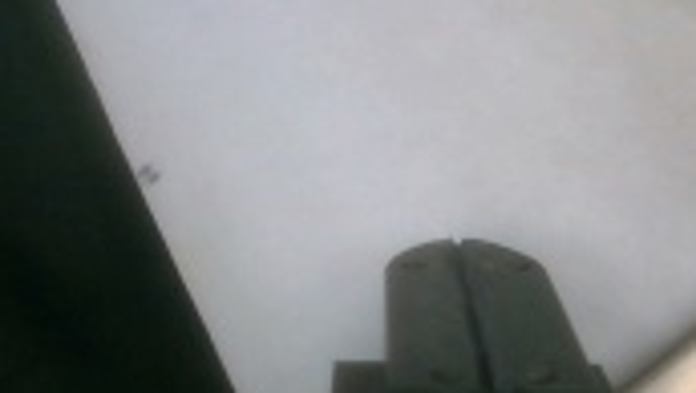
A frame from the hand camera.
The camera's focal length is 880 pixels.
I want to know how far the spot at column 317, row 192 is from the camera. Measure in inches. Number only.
4.8
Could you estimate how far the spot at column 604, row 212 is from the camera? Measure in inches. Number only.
4.5
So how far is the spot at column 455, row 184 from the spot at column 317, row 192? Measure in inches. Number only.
0.7
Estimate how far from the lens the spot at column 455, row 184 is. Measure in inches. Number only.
4.7
